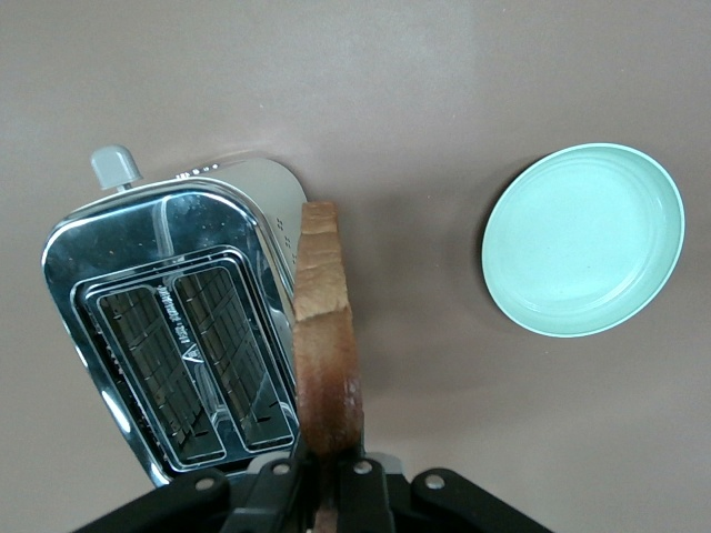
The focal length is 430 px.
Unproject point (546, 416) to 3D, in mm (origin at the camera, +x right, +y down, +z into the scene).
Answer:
(227, 177, 520)

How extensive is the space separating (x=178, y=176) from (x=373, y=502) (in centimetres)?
39.9

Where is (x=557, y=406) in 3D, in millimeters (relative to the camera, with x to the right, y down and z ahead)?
(238, 163, 515)

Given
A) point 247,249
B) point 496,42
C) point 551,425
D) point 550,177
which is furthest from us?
point 551,425

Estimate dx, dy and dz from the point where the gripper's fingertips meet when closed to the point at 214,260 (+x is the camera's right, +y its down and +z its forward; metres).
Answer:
(-0.077, -0.069, 0.096)

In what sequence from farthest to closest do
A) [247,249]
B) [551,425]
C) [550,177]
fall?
[551,425] → [550,177] → [247,249]

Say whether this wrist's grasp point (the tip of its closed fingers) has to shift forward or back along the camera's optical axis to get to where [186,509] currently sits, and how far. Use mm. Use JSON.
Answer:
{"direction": "back", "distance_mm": 64}

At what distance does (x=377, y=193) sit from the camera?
430 millimetres

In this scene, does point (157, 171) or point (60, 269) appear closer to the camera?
point (60, 269)

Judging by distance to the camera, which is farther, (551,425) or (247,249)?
(551,425)

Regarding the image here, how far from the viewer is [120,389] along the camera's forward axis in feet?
0.964

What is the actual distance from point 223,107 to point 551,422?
0.511 metres

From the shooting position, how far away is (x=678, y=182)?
425 millimetres

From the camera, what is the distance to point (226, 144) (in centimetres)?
41.5

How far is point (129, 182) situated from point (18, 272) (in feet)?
0.913

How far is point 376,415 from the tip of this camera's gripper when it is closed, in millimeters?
374

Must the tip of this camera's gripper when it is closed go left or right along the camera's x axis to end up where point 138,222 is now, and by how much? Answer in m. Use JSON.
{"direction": "left", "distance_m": 0.119}

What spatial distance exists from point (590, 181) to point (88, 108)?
0.488 meters

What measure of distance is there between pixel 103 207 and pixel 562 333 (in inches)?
17.14

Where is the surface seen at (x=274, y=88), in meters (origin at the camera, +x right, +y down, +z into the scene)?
(-0.078, -0.170, 0.398)

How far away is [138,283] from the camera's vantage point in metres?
0.266

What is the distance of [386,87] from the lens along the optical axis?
397 millimetres

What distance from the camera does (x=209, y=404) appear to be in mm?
300

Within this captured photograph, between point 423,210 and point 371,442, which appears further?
point 371,442

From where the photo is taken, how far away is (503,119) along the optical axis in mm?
406

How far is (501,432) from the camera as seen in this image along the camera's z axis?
20.77 inches

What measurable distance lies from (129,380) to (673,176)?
517 mm
